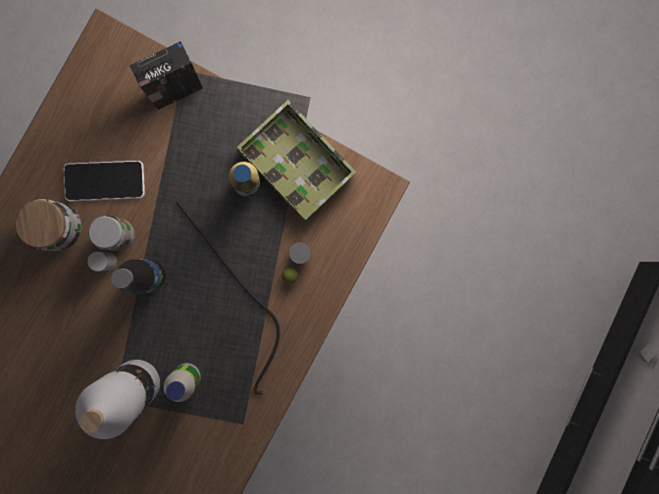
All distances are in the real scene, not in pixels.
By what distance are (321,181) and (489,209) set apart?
943 mm

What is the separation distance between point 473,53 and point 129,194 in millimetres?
1262

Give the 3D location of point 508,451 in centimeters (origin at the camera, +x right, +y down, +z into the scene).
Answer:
(53.8, 61.4, 209.7)

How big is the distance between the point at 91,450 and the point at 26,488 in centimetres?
13.5

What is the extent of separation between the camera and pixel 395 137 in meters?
2.093

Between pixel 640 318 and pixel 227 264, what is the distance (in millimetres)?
1154

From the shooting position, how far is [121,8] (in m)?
2.043

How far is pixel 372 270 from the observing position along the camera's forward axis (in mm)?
2080

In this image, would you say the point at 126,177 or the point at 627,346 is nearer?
the point at 126,177

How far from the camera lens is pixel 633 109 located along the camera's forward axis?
2.148 metres

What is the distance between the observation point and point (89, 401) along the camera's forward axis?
101.1cm

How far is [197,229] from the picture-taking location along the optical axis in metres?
1.289

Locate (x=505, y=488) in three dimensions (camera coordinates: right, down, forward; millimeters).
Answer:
(528, 725, 2094)

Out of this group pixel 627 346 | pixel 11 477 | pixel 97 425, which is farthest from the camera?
pixel 627 346

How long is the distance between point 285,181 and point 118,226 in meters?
0.319

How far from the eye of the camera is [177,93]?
1255 mm

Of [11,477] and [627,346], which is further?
[627,346]

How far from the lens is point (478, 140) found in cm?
211.1

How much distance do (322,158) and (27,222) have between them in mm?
535

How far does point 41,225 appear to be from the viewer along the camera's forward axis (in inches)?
46.28

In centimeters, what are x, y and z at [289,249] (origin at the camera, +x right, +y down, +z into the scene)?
(-7.4, 0.4, 129.2)

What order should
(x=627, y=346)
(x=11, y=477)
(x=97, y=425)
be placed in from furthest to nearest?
(x=627, y=346) > (x=11, y=477) > (x=97, y=425)
